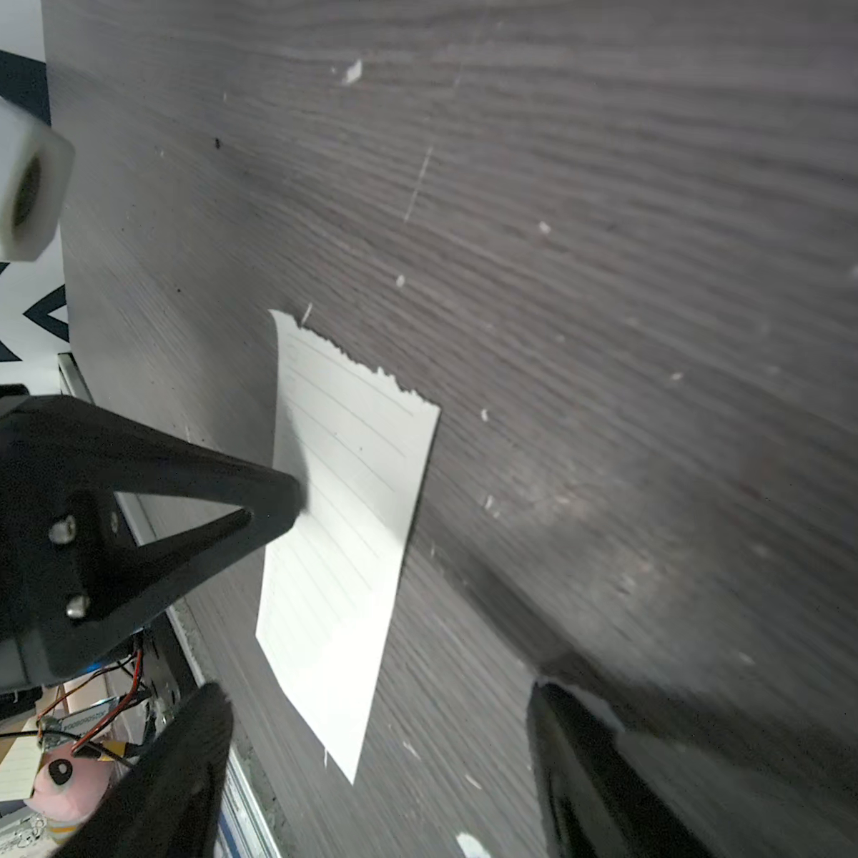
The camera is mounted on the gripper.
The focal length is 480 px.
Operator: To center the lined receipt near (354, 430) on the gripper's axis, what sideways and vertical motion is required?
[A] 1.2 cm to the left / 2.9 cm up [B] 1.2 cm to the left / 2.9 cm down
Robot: A
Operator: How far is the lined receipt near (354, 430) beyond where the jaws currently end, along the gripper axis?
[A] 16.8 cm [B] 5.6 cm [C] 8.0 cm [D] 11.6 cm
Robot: B
